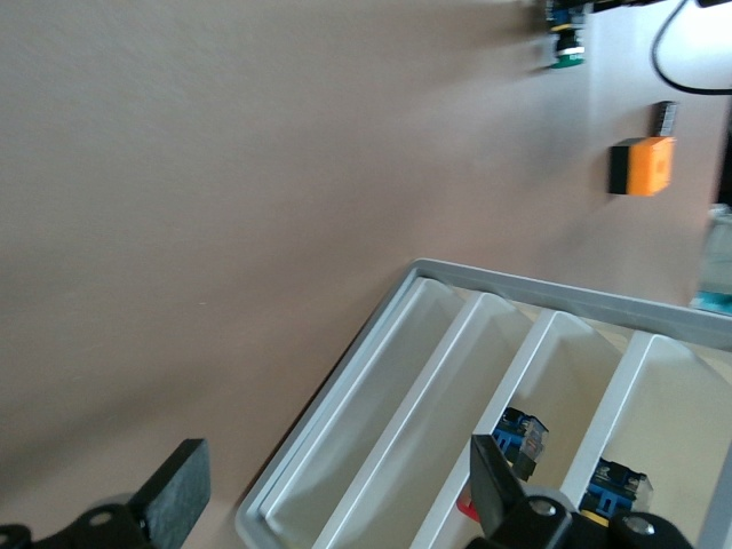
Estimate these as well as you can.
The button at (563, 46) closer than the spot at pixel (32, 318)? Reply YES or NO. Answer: NO.
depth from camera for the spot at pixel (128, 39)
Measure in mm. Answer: 252 mm.
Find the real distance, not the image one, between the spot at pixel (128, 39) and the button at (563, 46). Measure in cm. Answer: 47.2 cm.
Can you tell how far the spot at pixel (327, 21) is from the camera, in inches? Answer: 13.0 in.
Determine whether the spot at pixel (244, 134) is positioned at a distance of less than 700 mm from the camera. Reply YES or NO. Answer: YES.
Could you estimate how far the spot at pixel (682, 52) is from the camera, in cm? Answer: 78.7 cm.
